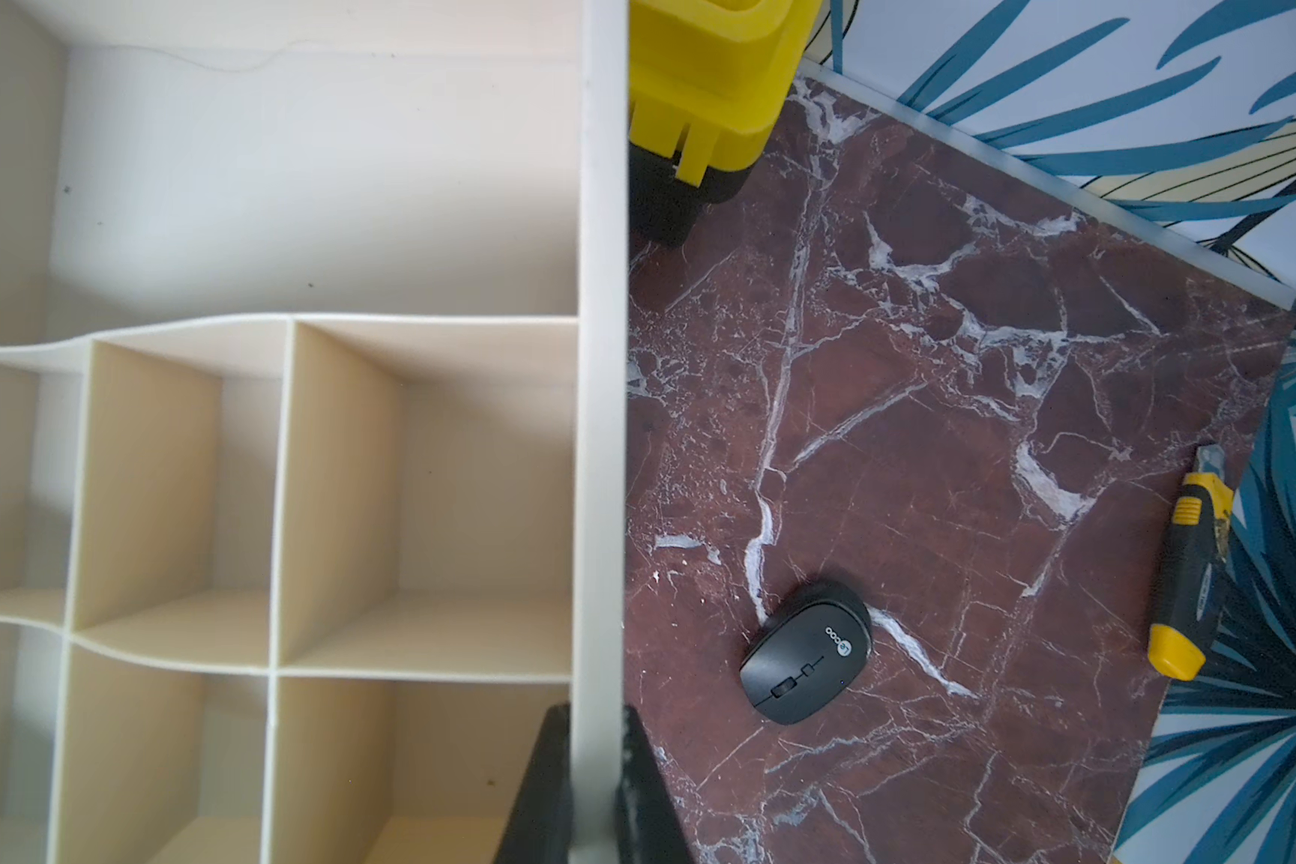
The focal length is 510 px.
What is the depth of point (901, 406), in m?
0.372
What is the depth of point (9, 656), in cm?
13.5
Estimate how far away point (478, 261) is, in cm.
13.5
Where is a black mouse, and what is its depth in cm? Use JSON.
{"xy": [808, 653], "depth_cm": 33.4}
